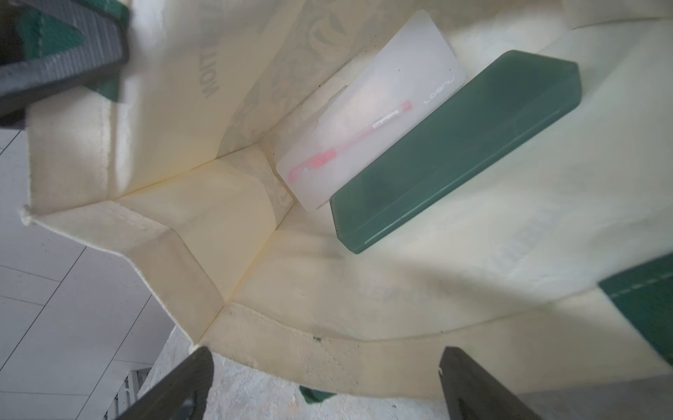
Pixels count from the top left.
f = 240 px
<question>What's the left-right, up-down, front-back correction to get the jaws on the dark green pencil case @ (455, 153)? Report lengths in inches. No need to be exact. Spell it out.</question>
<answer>four inches right / two inches up / four inches forward</answer>
